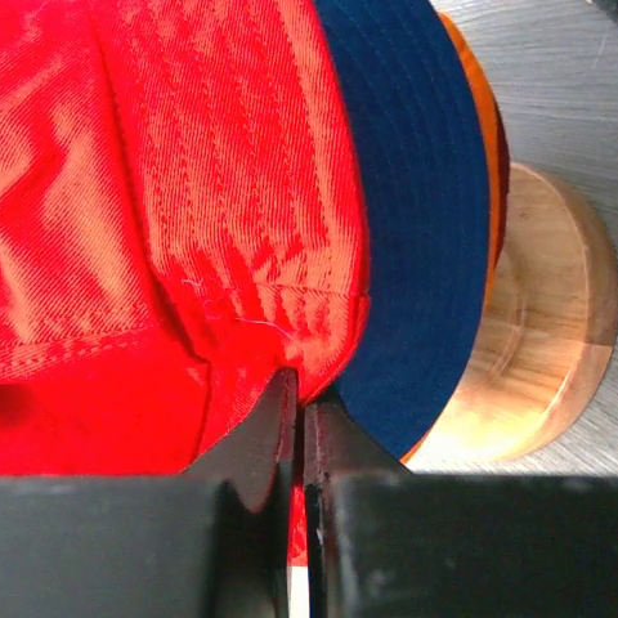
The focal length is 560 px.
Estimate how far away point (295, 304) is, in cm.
11.7
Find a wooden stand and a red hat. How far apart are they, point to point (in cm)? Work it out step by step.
Wooden stand: at (547, 334), depth ≈ 23.7 cm
Red hat: at (70, 231), depth ≈ 12.6 cm
Gap in the image plane ≈ 15.8 cm
Depth gap = 23.7 - 12.6 = 11.1 cm
Total distance = √(gap in the image plane² + depth gap²) = √(15.8² + 11.1²) = 19.3 cm
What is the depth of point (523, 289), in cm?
24.6
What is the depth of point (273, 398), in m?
0.117
